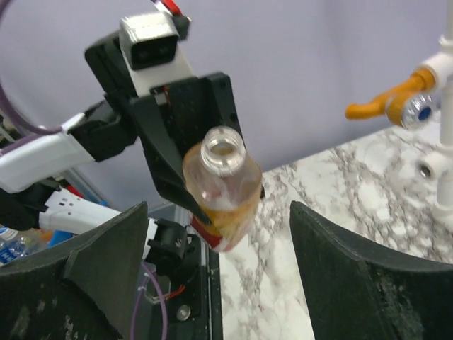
- When the orange tap is dragged toward the photo's centre, which side of it trails, left or right?
- right
- Which one, the bottle at pixel (x=222, y=176) or the orange tap, is not the leftmost of the two?
- the orange tap
- Suppose someone stood far beyond both objects, looking straight back toward the camera. Which would be farther from them, the orange tap or the bottle at pixel (x=222, y=176)?
- the bottle
- Would it be a mistake to say the orange tap is farther from the camera than the bottle at pixel (x=222, y=176)?
- no
